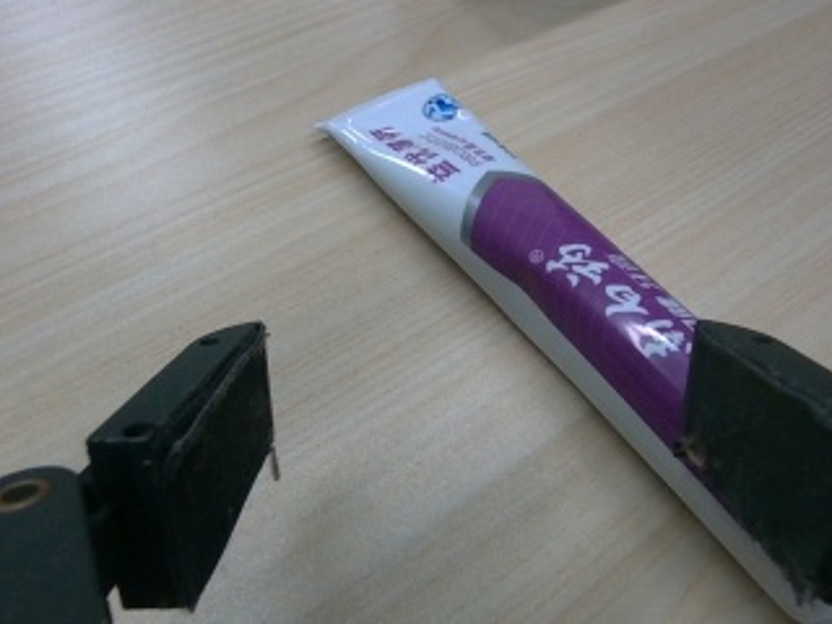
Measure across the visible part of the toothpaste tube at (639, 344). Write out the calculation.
True size ~ 2.9 cm
Endpoints: (588, 394), (682, 304)
Apparent size = sqrt((682 - 588)**2 + (394 - 304)**2) = 130 px
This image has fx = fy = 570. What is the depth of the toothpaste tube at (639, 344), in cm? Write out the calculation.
Distance from the camera = focal length * true size / apparent size = 570 * 2.9 / 130 = 12.7 cm
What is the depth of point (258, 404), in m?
0.091
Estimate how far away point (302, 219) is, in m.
0.166
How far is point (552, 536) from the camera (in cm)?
11.9
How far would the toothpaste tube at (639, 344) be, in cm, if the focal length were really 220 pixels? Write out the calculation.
Distance from the camera = focal length * true size / apparent size = 220 * 2.9 / 130 = 4.9 cm
